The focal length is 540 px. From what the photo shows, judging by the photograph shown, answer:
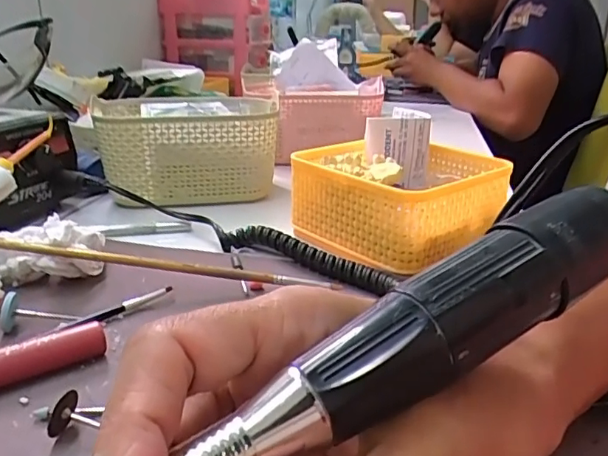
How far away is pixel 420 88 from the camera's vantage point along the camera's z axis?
1.349m

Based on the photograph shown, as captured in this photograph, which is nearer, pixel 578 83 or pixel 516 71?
pixel 516 71

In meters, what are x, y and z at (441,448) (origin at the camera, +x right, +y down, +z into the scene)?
(0.030, 0.048, 0.117)

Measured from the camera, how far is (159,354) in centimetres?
11.3

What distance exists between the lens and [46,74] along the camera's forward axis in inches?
24.70

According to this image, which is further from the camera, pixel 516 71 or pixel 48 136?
pixel 516 71

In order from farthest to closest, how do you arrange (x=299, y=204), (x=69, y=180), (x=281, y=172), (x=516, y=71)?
(x=516, y=71)
(x=281, y=172)
(x=69, y=180)
(x=299, y=204)

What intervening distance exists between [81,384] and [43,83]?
494 millimetres

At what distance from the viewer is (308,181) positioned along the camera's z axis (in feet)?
1.313

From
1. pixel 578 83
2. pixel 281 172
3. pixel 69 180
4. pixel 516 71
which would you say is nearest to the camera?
pixel 69 180

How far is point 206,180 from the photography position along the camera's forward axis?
48.7 cm

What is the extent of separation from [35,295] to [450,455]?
294 mm

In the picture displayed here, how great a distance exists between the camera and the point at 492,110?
103.8 centimetres

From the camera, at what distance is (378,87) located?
25.51 inches

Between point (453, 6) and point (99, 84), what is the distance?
88.7cm

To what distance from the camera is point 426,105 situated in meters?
1.203

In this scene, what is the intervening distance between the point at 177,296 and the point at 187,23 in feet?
2.886

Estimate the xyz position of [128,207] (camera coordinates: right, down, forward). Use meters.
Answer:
(-0.162, -0.019, 0.495)

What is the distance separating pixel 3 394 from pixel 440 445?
210 millimetres

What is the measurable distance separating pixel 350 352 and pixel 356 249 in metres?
0.264

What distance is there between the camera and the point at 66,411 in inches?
8.63

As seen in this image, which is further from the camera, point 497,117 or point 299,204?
point 497,117

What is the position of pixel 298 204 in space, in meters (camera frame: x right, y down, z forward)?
(-0.004, -0.018, 0.421)
